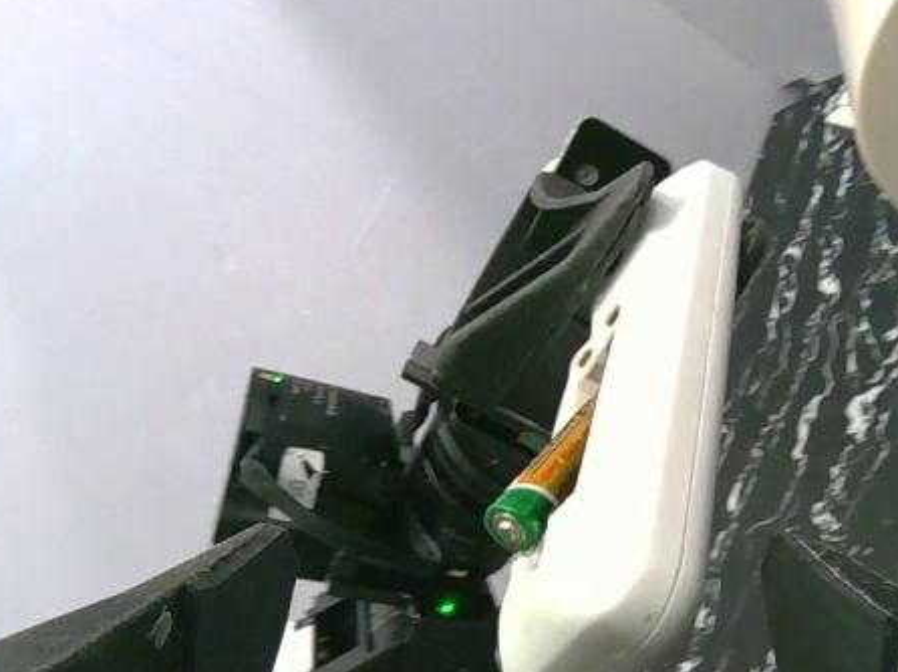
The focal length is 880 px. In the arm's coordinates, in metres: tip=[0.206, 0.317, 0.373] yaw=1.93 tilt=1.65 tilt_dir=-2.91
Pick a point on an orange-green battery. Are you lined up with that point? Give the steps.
Orange-green battery: at (516, 516)
Where the gripper would land if it went straight down: (523, 548)
Error right in the image ≈ 0.002 m
Error up in the image ≈ 0.006 m
Image right, in the arm's axes = (cos(yaw), sin(yaw)) = (cos(1.93), sin(1.93)) = (-0.352, 0.936)
Image up, in the arm's axes = (-sin(yaw), cos(yaw)) = (-0.936, -0.352)
Move = error right · image right + error up · image up = 0.002 · (-0.352, 0.936) + 0.006 · (-0.936, -0.352) = (-0.006, 0.000) m
Target = tip + move = (0.206, 0.317) + (-0.006, 0.000) = (0.200, 0.317) m
Length of the move = √((-0.006)² + 0.000²) = 0.006 m
Lined up (within 0.02 m)? 0.006 < 0.02, so yes
